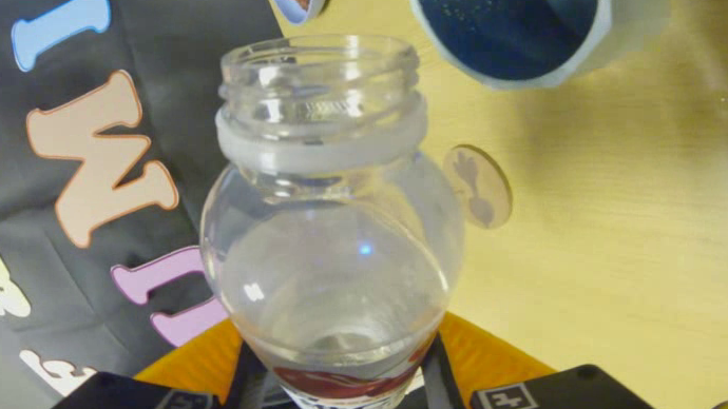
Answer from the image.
- Is it the point at (613, 183) or the point at (136, 386) that's closer to the camera?
A: the point at (136, 386)
B: the point at (613, 183)
- A
- the camera and the point at (158, 178) less than 120 centimetres apart?
A: Yes
B: No
- A
- camera to the point at (98, 82) distance pls
A: 24 centimetres
B: 5 centimetres
C: 11 centimetres
D: 52 centimetres
- D
- How far away does the point at (566, 245) sit from the point where this was shot?
A: 15 centimetres
B: 24 centimetres
- B
- At what distance from the camera does the point at (374, 330) appear?
A: 4 centimetres
B: 8 centimetres
- B
- In this picture, how far from the camera is the point at (359, 193)?
A: 7 centimetres
B: 12 centimetres
- A
